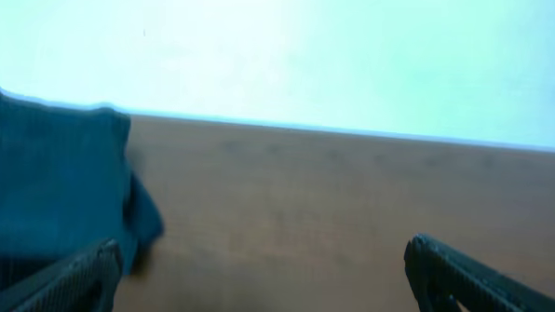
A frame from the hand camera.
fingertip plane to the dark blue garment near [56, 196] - 0.141 metres
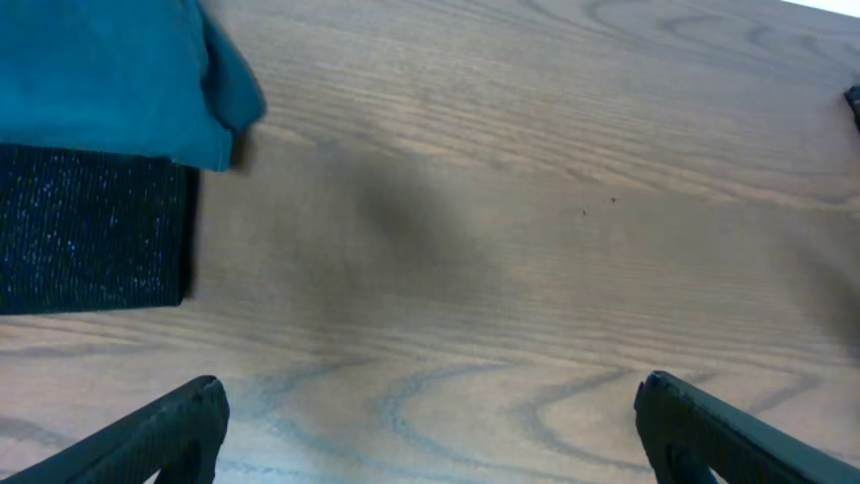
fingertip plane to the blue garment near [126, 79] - 0.211 metres
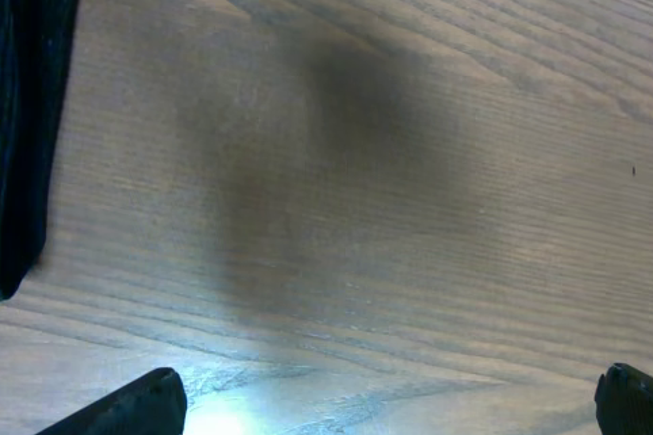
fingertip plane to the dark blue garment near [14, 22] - 0.139 metres
